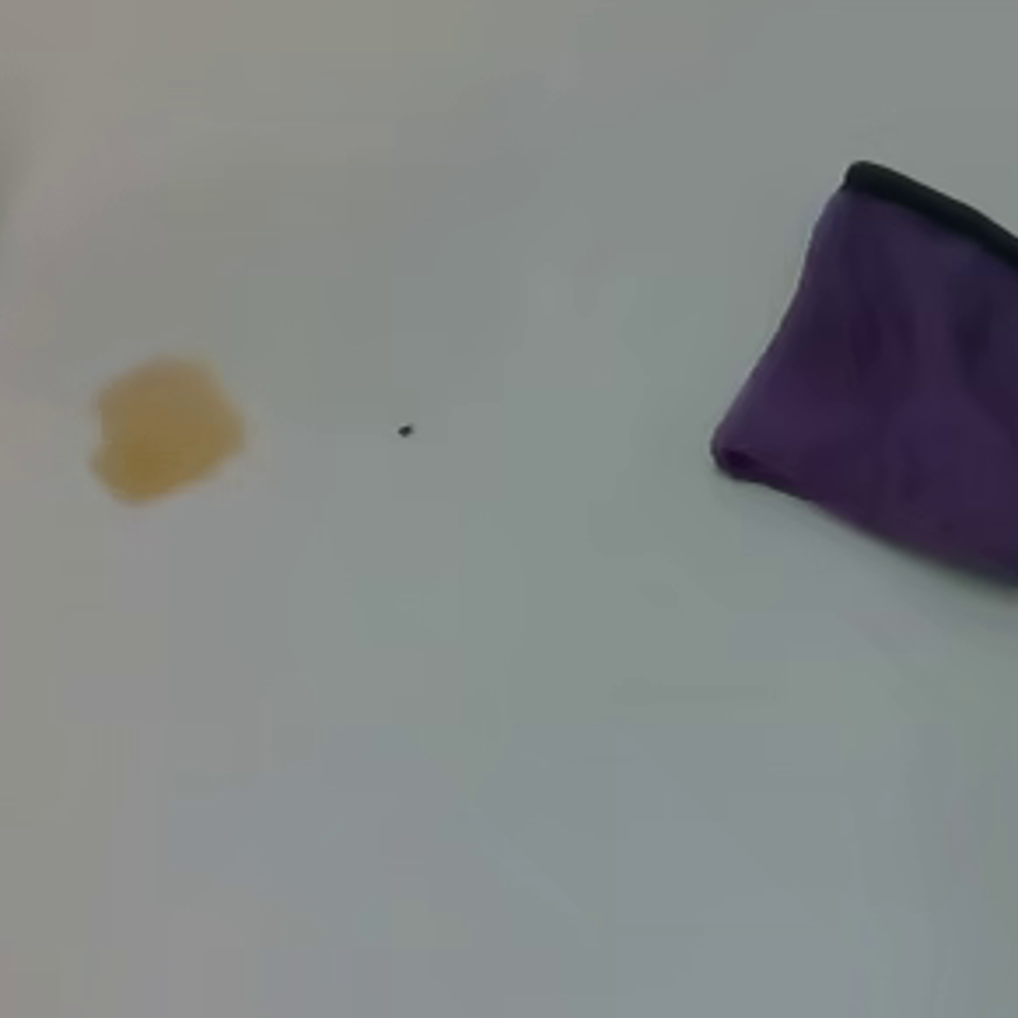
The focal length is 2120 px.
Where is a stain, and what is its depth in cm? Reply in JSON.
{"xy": [176, 425], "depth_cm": 59.6}
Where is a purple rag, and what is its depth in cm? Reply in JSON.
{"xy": [935, 397], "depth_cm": 59.5}
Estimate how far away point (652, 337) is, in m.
0.615
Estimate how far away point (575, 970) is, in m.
0.516
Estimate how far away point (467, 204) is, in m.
0.638
